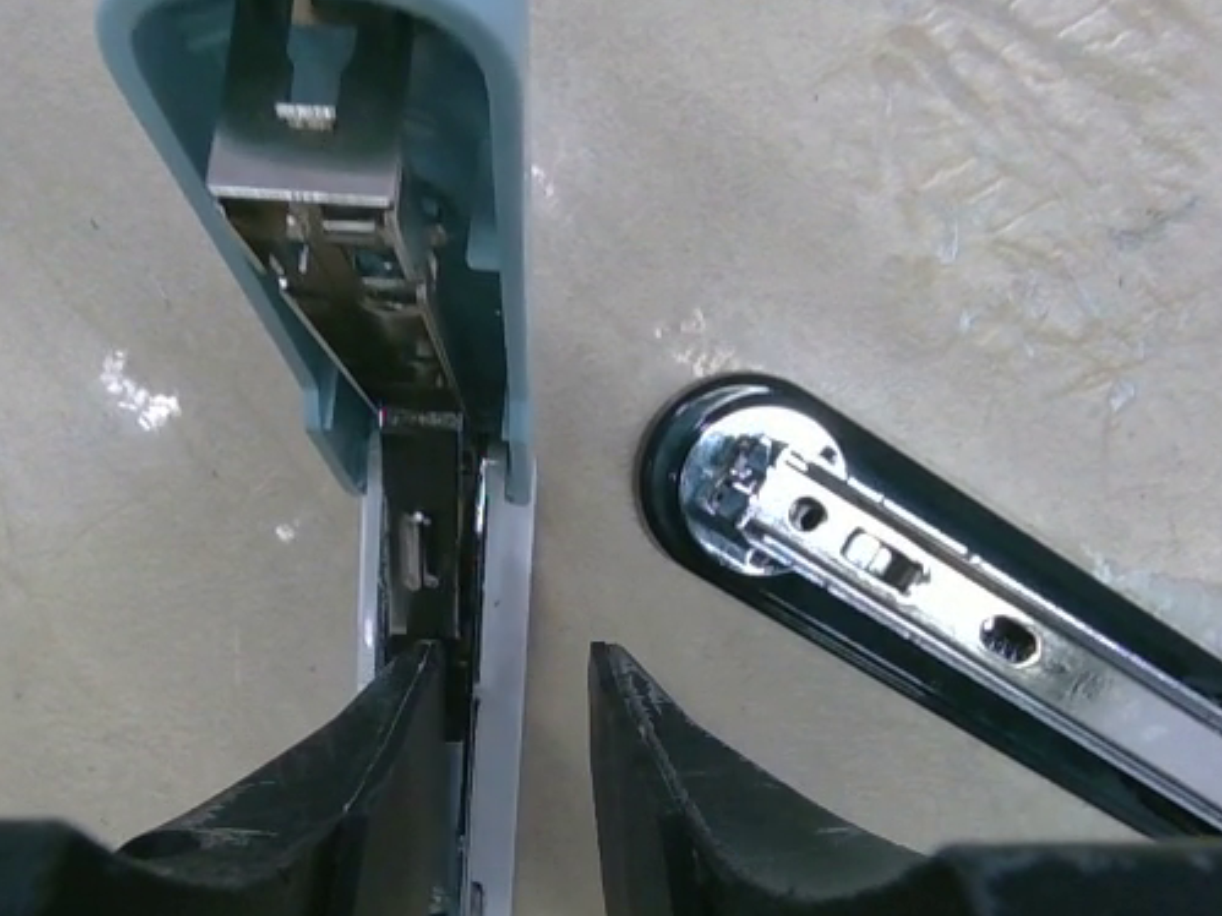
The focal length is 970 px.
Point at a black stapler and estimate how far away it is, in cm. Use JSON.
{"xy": [946, 623], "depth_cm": 14.5}
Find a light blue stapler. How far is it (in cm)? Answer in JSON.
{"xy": [331, 192], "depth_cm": 6.8}
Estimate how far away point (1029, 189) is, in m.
0.161
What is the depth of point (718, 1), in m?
0.159
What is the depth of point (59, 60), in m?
0.165
